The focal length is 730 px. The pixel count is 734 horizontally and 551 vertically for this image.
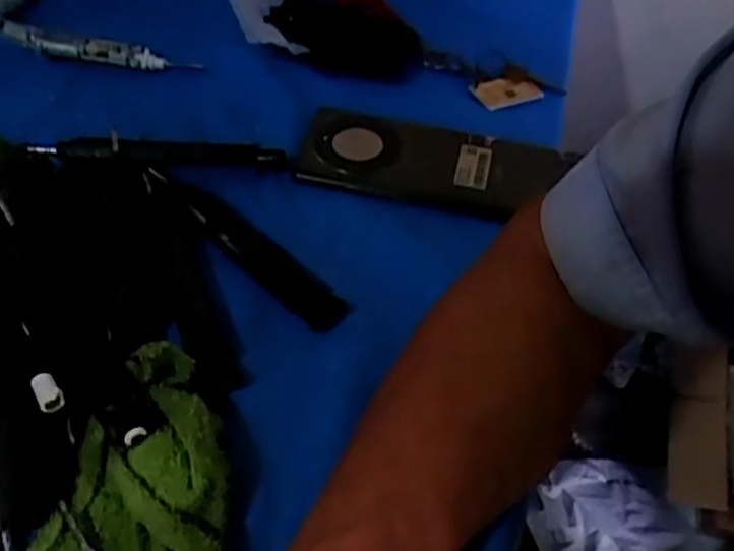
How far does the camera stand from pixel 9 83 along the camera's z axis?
1.657 feet

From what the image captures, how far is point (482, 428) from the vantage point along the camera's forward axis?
0.945 feet

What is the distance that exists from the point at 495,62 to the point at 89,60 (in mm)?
297

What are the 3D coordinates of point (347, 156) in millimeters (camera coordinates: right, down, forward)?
(-13, -76, 470)

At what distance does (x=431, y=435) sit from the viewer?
276 mm

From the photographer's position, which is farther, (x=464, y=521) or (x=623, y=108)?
(x=623, y=108)

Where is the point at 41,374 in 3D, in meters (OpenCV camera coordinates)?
(-0.142, 0.043, 0.319)

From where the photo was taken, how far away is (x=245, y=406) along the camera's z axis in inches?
13.83

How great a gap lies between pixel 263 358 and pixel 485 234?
5.81 inches

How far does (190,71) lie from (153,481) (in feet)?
1.044

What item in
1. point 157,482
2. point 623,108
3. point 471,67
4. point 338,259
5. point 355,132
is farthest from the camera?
point 623,108

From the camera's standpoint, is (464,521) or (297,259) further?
(297,259)

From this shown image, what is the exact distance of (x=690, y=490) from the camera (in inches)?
33.16

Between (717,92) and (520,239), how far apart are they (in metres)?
0.106

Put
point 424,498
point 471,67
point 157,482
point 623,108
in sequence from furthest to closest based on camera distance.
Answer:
point 623,108
point 471,67
point 157,482
point 424,498

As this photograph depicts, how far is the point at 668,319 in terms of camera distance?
30.6cm

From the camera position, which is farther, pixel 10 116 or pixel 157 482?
pixel 10 116

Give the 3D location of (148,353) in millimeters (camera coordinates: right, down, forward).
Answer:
(-98, 35, 331)

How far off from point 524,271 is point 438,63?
0.857 feet

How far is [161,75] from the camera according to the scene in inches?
20.55

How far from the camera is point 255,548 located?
0.309 m

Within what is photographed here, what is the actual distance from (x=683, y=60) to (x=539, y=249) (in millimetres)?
609

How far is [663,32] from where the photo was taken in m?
0.822
